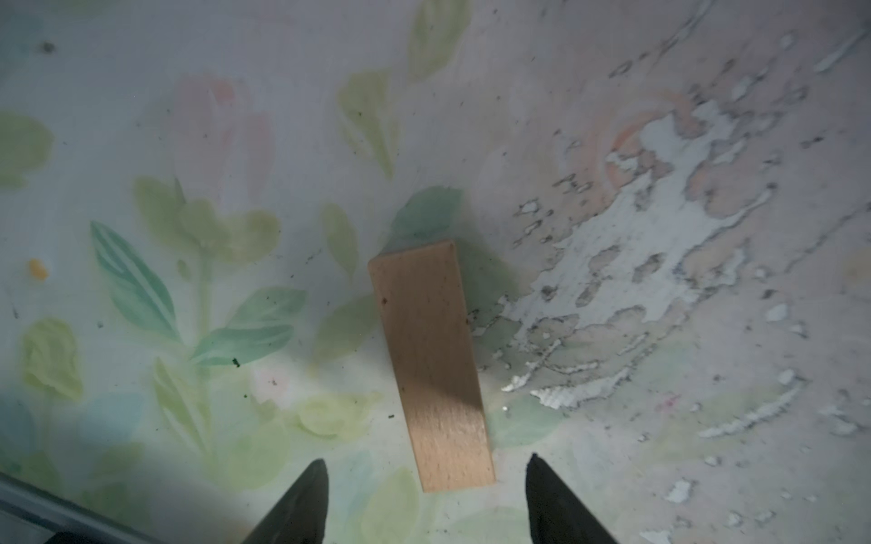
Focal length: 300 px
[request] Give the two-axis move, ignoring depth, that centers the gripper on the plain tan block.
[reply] Right 0.2cm, then up 1.9cm
